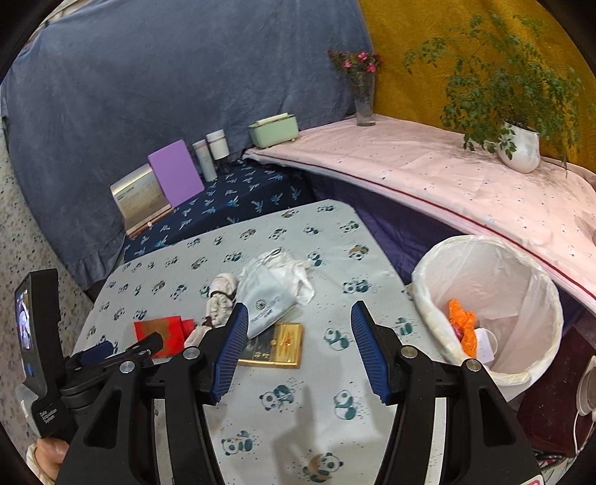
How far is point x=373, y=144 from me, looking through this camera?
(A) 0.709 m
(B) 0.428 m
(A) 0.709 m
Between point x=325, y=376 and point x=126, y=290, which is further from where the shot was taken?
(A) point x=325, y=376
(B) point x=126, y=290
(B) point x=126, y=290
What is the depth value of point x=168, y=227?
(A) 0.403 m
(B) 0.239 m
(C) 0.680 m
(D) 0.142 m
(C) 0.680 m
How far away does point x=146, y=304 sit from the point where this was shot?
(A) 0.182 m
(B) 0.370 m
(B) 0.370 m
